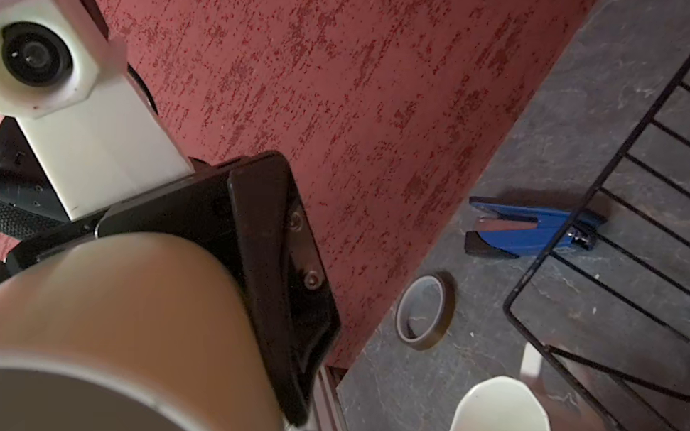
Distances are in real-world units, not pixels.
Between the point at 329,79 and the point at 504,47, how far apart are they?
24.9 centimetres

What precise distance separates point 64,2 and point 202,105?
517 mm

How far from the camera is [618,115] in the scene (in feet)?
1.751

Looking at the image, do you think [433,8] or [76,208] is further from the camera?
[433,8]

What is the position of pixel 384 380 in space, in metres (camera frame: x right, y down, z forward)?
(0.045, 0.201, 0.656)

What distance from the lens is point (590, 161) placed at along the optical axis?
1.765ft

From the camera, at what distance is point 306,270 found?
0.152 meters

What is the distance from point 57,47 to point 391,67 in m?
0.576

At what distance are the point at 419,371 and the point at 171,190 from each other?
0.508m

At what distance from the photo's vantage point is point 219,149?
2.134 ft

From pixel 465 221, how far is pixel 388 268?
0.533 ft

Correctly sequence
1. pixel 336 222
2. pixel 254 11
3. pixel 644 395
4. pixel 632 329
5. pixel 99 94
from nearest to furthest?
pixel 99 94 → pixel 644 395 → pixel 632 329 → pixel 254 11 → pixel 336 222

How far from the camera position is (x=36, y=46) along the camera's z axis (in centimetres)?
13.1

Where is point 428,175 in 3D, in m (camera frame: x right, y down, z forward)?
(0.116, -0.057, 0.740)

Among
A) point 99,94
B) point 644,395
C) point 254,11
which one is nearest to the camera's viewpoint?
point 99,94

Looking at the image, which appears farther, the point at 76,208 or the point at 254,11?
the point at 254,11

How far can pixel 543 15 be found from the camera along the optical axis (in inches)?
27.55

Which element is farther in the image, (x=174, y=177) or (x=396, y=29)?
(x=396, y=29)

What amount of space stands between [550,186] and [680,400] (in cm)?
24.3

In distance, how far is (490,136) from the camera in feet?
2.435

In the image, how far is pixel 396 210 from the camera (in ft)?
2.450

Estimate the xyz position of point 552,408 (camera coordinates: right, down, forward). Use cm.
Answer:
(12.5, 11.2, 33.2)

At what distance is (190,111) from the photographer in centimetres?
62.3
